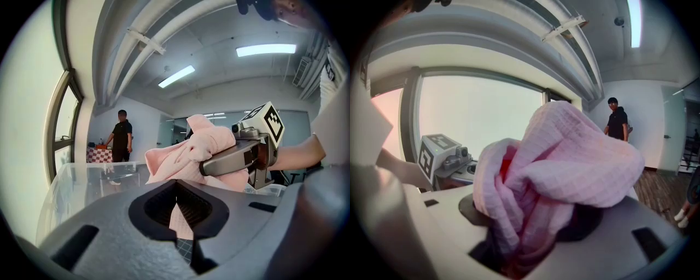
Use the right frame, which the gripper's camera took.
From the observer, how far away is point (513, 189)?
0.08 m

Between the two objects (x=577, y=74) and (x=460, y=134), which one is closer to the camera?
(x=460, y=134)

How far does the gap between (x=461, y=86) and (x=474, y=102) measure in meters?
0.21

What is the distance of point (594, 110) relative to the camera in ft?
6.65

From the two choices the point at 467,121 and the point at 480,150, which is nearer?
the point at 467,121

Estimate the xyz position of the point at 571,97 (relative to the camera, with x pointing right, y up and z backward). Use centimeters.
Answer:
(98.2, 89.9, -152.3)

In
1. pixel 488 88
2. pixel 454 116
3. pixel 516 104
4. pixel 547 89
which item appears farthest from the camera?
pixel 547 89

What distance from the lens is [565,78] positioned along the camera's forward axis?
1.10 meters

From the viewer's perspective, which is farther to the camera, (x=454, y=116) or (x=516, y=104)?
(x=516, y=104)

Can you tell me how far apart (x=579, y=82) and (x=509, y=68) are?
1.35 metres

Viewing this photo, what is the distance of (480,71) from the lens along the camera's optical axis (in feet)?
2.07

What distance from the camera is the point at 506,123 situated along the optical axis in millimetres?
954

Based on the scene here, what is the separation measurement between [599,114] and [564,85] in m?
1.86

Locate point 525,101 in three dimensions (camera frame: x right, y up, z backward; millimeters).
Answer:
(-14, 516, -1073)

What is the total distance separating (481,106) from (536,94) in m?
0.84

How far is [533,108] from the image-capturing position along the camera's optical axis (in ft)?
3.86

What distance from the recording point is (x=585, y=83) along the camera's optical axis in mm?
1214

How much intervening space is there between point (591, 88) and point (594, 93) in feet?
1.43

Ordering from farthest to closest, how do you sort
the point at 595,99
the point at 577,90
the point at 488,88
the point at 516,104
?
the point at 595,99, the point at 577,90, the point at 516,104, the point at 488,88

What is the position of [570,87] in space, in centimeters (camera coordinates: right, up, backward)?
(79.0, 91.4, -121.1)

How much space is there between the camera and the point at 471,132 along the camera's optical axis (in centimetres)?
72.6

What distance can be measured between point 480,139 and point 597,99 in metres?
3.09

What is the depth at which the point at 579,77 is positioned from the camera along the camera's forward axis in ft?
3.52
